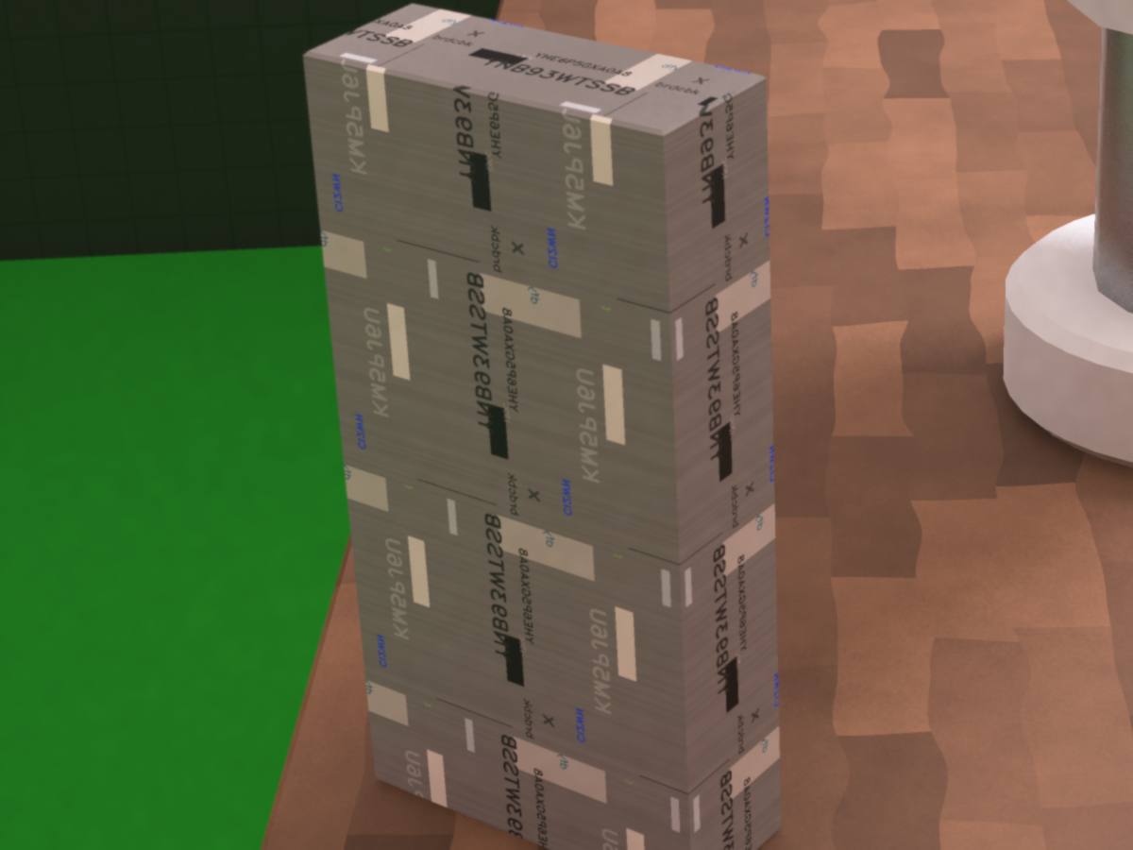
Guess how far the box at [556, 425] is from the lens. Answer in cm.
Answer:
57.3 centimeters
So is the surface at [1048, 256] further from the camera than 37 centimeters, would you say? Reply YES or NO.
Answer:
YES
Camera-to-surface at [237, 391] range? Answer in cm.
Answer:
298.5 centimeters
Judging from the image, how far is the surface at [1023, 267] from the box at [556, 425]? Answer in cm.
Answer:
27.7 centimeters
